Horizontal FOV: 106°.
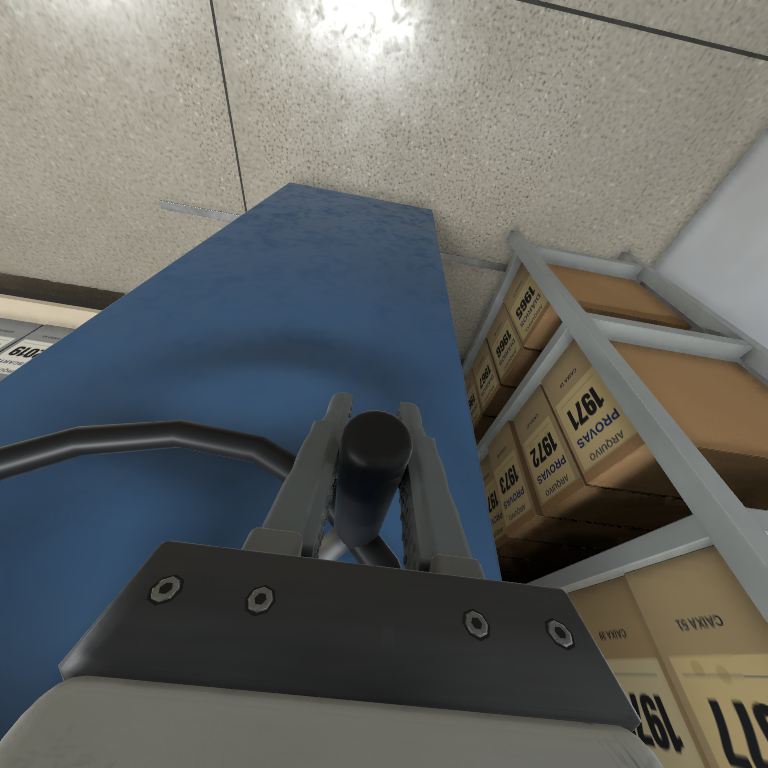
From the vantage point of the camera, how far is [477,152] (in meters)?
0.77

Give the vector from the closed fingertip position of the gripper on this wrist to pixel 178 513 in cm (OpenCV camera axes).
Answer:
(-13.2, 7.2, 2.6)

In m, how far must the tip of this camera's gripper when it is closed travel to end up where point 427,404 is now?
0.14

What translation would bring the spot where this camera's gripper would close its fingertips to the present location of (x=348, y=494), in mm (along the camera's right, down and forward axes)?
(-8, 27, -57)

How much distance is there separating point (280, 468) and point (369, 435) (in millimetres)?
99

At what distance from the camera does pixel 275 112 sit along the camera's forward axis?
2.439ft

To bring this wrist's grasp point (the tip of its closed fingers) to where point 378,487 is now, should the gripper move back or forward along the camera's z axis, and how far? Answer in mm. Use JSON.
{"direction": "back", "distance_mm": 67}

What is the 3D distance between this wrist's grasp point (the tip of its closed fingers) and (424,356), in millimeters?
199

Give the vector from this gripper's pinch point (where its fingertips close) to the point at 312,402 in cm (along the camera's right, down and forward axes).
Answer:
(-6.3, 0.2, 10.9)

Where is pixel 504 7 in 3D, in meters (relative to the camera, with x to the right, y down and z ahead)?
(0.253, -0.791, 0.604)

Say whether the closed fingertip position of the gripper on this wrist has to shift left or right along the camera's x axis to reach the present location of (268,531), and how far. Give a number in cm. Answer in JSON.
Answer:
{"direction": "left", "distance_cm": 2.2}

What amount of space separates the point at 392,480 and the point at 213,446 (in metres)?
0.13

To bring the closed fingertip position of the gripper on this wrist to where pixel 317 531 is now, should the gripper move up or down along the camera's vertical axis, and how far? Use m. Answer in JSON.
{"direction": "down", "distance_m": 0.023}

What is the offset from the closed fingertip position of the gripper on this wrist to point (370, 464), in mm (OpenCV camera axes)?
(1, 10, -75)

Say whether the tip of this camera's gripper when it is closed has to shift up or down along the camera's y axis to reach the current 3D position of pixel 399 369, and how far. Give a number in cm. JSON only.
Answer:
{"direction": "up", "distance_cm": 3.2}

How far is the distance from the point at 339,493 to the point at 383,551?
5.3 cm

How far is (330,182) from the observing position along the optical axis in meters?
0.84

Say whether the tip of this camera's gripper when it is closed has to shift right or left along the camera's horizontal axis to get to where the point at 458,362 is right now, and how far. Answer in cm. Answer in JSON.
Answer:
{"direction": "right", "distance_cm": 9.7}

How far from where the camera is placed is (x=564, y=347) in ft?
1.96

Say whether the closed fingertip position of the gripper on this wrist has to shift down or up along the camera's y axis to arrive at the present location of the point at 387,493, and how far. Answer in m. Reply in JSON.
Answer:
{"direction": "down", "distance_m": 0.025}
